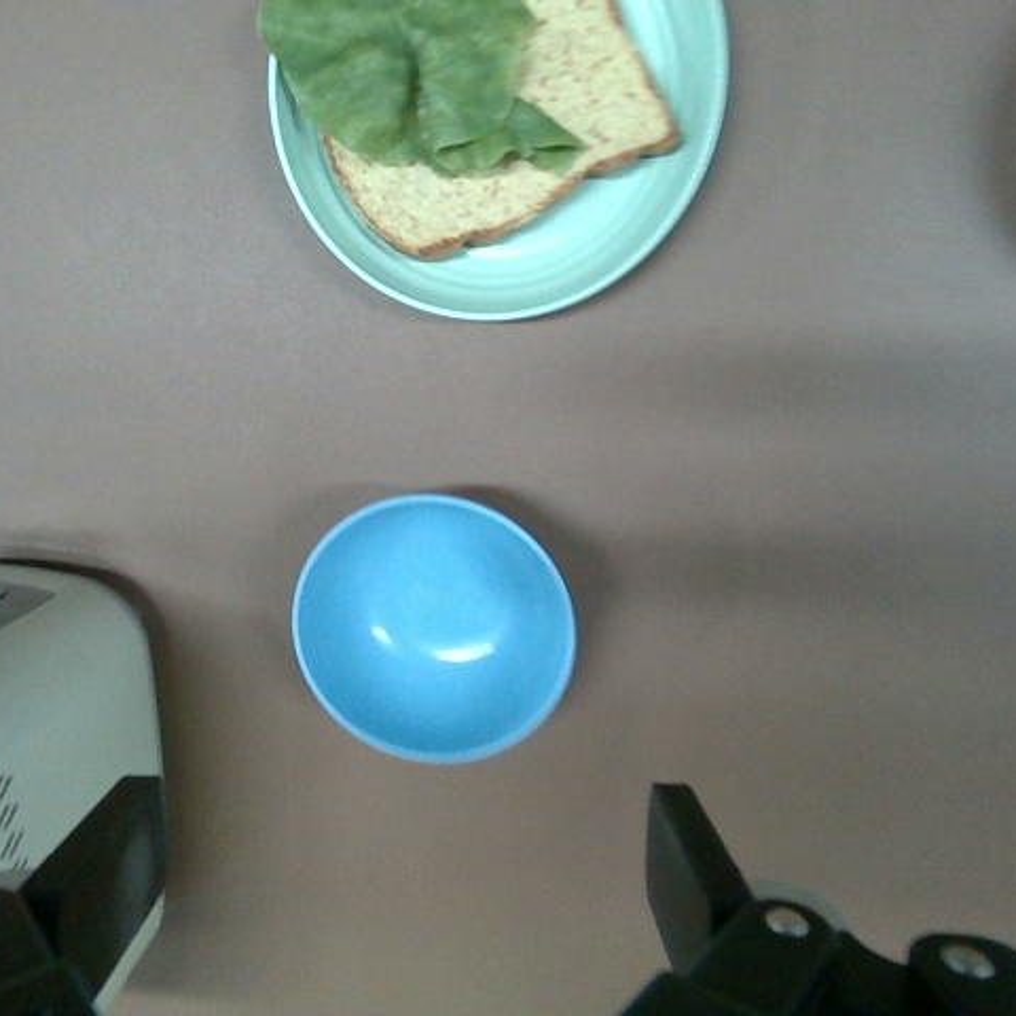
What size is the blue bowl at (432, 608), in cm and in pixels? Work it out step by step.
Physical span ~ 13.6 cm
Opposite edges: (293, 628), (574, 628)
Span in pixels = 574 - 293 = 281 px
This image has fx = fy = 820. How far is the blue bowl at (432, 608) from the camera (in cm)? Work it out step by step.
Depth = focal length * physical span / span in pixels = 820 * 13.6 / 281 = 39.7 cm
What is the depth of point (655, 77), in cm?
35.9
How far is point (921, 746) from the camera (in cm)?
42.8
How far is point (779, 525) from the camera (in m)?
0.410
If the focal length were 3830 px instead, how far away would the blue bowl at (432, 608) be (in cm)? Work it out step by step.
Depth = focal length * physical span / span in pixels = 3830 * 13.6 / 281 = 185.4 cm
